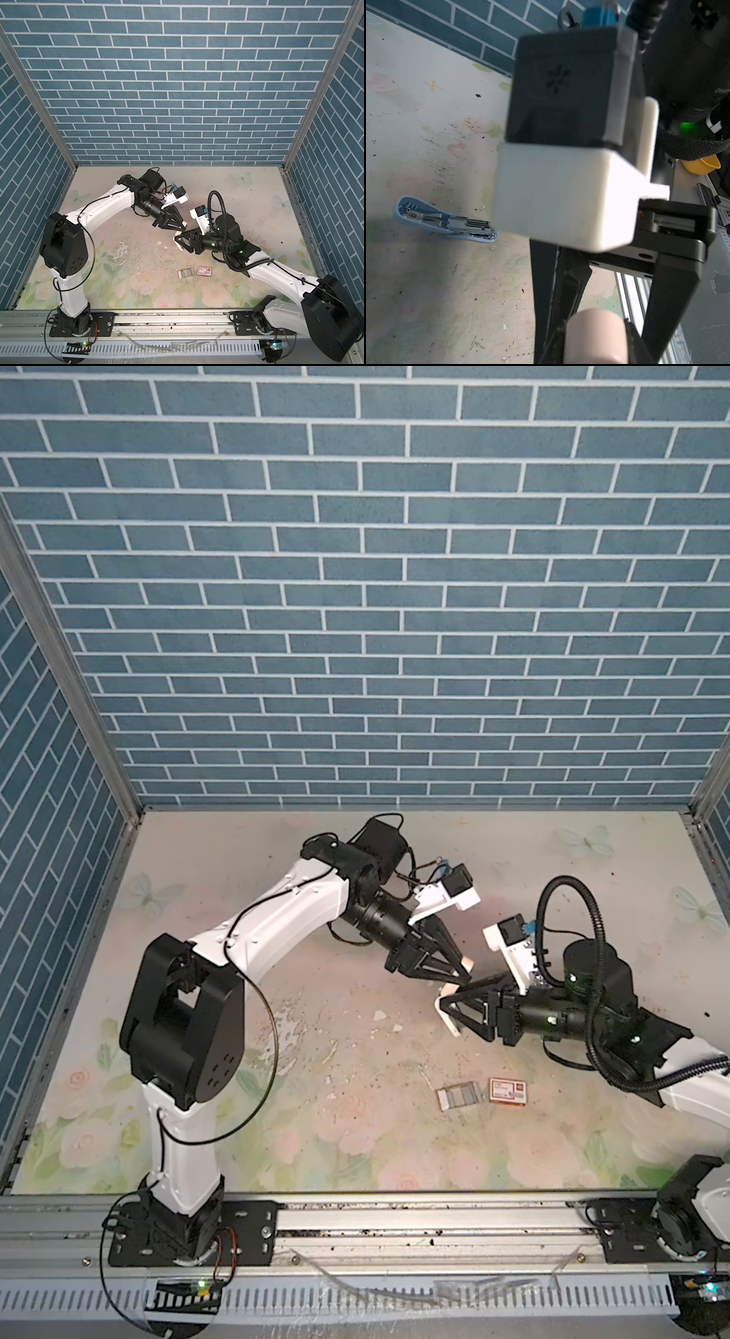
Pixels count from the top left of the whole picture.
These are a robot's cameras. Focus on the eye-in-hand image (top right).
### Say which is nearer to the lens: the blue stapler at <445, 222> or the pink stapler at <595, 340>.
The pink stapler is closer.

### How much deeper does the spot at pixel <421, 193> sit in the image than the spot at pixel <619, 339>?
Estimated 25.0 cm.

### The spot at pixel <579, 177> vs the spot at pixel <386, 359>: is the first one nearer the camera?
Yes.

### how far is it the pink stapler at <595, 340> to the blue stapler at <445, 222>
Somewhere around 26.2 cm.

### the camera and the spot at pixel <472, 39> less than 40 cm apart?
No.

